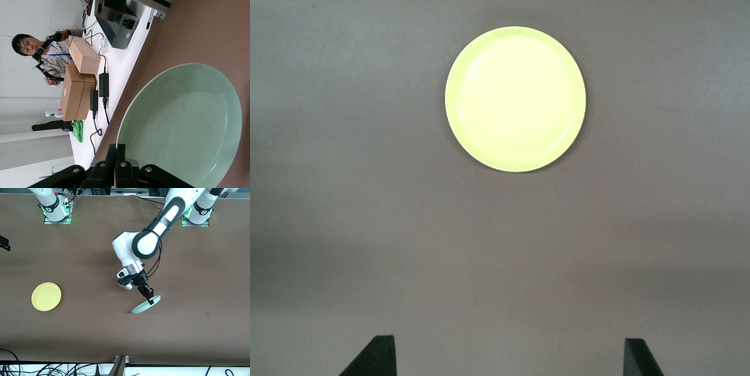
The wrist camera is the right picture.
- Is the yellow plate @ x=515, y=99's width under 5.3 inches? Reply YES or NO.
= NO
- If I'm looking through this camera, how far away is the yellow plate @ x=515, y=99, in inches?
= 20.6
